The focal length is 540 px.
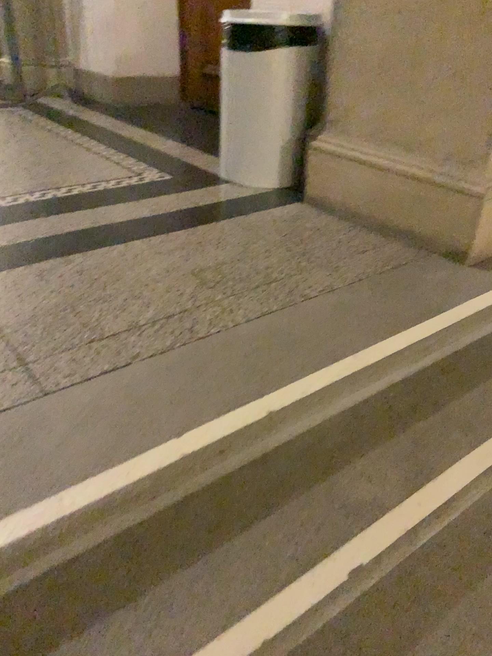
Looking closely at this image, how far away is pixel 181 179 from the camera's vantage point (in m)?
2.70

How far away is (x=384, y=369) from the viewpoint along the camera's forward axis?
56.3 inches

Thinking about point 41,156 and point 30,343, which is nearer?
point 30,343

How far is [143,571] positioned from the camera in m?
1.02

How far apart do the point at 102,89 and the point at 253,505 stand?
417 cm

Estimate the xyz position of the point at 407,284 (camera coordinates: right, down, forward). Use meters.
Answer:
(0.53, -0.12, 1.76)

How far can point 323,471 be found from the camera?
1258 mm

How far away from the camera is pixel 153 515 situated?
3.74 ft

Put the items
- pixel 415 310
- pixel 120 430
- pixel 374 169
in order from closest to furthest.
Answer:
1. pixel 120 430
2. pixel 415 310
3. pixel 374 169

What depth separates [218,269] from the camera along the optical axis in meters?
1.81

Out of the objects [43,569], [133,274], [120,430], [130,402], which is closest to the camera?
[43,569]

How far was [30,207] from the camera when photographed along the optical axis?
2279 mm

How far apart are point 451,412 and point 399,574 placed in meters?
0.44

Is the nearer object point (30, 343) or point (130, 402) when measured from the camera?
point (130, 402)

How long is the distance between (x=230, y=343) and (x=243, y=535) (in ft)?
1.64

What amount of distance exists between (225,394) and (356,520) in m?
0.39

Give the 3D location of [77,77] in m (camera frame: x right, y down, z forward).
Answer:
(-1.42, -2.06, 4.59)

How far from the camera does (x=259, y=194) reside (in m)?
2.55

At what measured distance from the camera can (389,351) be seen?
4.65 ft

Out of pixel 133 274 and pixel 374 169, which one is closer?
pixel 133 274

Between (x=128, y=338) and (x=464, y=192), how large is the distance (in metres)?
1.20

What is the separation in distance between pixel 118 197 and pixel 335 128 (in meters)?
0.99

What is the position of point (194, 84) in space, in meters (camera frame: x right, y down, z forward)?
(-0.40, -1.88, 4.32)
